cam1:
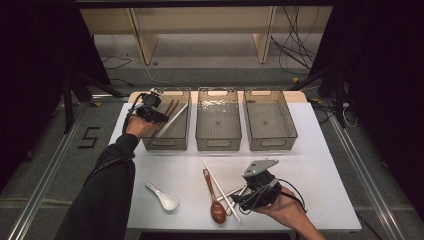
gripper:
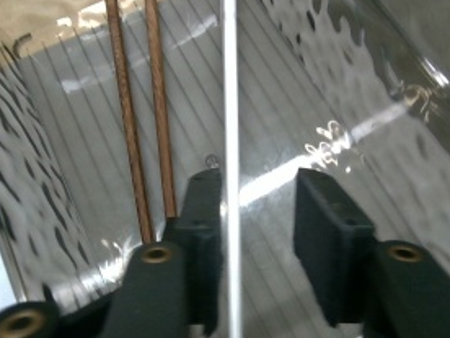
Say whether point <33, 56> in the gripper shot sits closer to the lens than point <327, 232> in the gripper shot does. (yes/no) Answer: no
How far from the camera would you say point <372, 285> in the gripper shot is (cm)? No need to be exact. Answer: I'd estimate 7cm.
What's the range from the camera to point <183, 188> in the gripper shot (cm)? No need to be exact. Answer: Roughly 18cm from the viewpoint.
